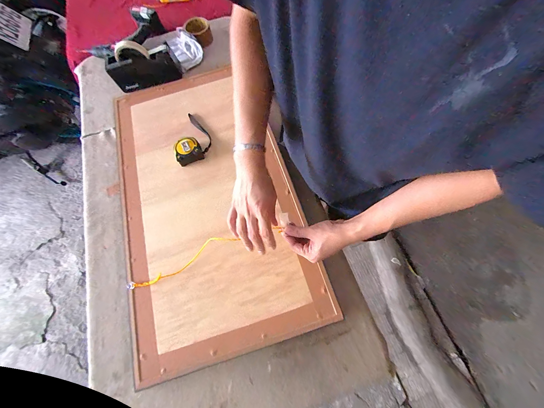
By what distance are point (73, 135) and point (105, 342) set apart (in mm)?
1660

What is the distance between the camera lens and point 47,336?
120.5 cm

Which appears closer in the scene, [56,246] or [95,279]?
[95,279]

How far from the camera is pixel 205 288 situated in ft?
1.668

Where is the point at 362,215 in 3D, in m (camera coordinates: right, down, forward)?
(0.160, 0.020, 0.411)

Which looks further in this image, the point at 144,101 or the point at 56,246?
the point at 56,246

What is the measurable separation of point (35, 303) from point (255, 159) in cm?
165.3

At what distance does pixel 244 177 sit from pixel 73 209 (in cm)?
158.3

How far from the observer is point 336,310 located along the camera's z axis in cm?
47.6

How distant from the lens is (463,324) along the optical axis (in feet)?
3.886

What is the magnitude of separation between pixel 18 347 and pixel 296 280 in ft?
5.334

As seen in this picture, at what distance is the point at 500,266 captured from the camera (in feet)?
4.065

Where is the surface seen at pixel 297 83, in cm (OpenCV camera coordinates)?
(3.4, -16.1, 30.9)

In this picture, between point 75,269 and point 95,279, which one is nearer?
point 95,279

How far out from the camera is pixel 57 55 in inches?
49.95

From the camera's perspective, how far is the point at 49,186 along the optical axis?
4.881 ft

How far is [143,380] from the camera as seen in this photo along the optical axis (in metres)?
0.458

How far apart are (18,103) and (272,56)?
152.5 cm

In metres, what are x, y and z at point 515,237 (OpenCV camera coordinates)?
(1.326, 0.182, 1.263)

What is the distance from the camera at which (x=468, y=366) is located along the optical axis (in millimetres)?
1089

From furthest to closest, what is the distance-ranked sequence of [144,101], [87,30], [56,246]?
[56,246] > [87,30] > [144,101]

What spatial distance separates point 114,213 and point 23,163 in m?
1.533

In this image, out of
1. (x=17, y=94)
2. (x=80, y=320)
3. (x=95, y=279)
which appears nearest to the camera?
(x=95, y=279)
